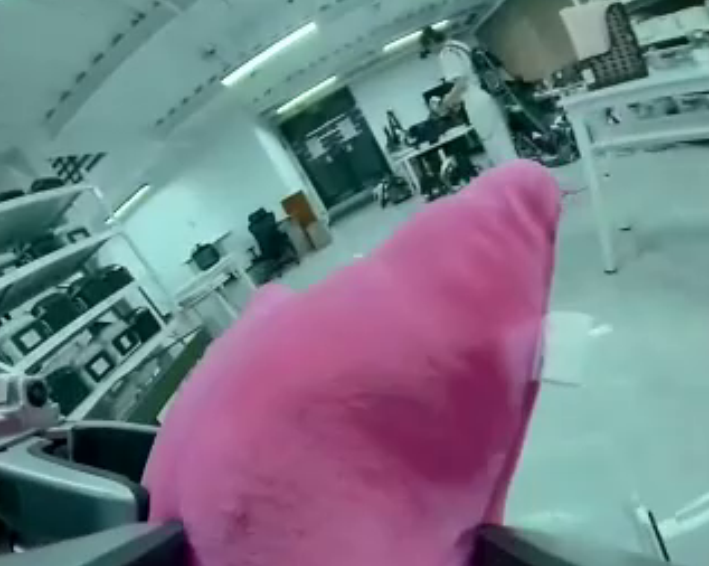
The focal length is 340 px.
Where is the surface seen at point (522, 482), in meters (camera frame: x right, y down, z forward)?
(0.472, 0.515, 0.768)

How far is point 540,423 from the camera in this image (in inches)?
36.23

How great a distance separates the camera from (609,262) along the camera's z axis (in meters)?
1.414

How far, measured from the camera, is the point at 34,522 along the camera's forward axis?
0.083 metres

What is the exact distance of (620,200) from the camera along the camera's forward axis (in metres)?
2.094

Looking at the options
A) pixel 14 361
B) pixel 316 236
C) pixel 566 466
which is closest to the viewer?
pixel 566 466

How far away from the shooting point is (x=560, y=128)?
11.930 ft

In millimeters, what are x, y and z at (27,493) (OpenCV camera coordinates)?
(-136, 78, 85)

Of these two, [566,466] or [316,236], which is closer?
[566,466]

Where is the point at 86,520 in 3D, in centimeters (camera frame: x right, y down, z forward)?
(-10.6, 8.7, 8.7)

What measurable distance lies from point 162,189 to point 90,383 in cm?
473.6

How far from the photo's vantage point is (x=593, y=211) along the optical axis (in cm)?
212.3

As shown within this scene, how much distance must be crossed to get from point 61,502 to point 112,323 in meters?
2.585

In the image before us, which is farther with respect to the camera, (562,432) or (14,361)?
(14,361)

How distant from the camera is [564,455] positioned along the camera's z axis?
2.565ft

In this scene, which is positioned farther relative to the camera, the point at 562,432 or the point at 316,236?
the point at 316,236

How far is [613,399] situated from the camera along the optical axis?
2.820 feet

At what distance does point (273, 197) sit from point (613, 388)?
218.12 inches

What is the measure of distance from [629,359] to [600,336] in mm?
174

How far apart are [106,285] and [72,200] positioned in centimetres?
74.1

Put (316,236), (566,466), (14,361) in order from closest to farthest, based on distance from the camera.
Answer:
(566,466), (14,361), (316,236)

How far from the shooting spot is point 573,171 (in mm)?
3159

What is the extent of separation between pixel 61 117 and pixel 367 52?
528.3 cm
